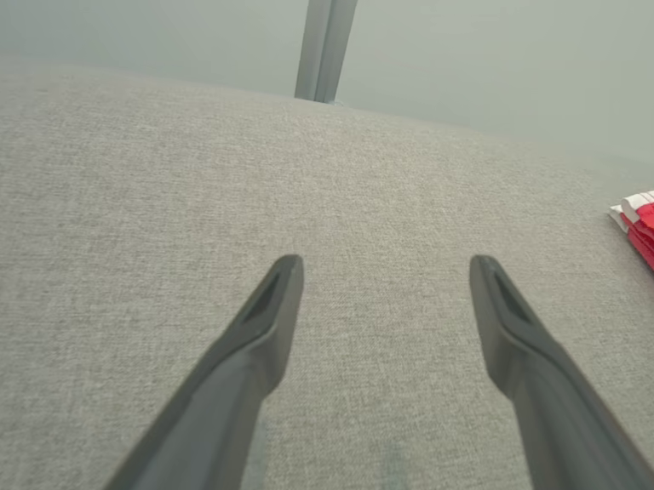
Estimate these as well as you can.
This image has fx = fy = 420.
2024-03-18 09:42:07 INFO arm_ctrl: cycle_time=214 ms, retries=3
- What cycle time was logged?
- The logged cycle time was 214 ms.
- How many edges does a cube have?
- Twelve edges
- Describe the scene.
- Two grey gripper fingers reach over a broad surface covered in grey woven fabric. A red and white item is partly visible at the right edge, and a metallic post stands at the back against a pale background.
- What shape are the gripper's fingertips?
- Narrow with rounded tips
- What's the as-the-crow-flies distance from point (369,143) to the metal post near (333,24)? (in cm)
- 41 cm.
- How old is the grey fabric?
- The photo can't show how old the fabric is.
